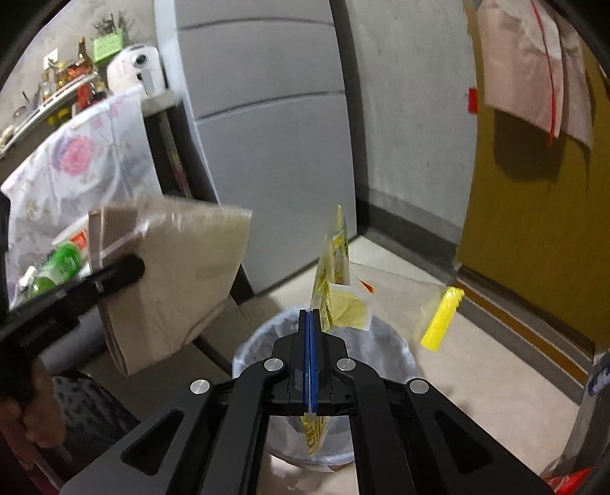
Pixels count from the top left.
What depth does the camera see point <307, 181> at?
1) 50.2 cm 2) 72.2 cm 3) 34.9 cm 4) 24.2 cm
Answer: 2
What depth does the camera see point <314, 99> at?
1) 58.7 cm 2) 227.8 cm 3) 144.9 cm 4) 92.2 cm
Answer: 1
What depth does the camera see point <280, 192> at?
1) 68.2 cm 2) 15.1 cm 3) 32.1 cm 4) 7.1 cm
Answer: 1
